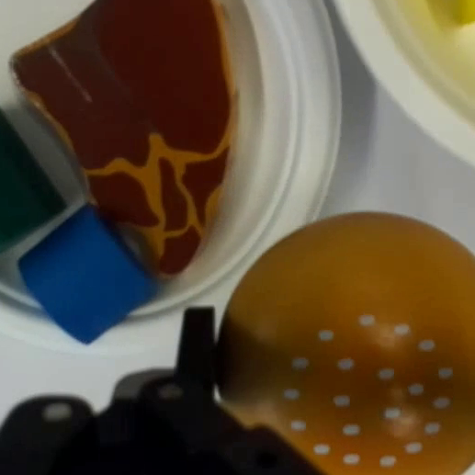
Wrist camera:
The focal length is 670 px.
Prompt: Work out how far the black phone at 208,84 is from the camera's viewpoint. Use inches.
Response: No black phone in view.

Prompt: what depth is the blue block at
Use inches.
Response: 7.8

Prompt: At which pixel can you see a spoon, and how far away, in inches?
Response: Spoon not visible.

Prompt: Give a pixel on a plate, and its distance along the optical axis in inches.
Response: 311,108, 7.5 inches

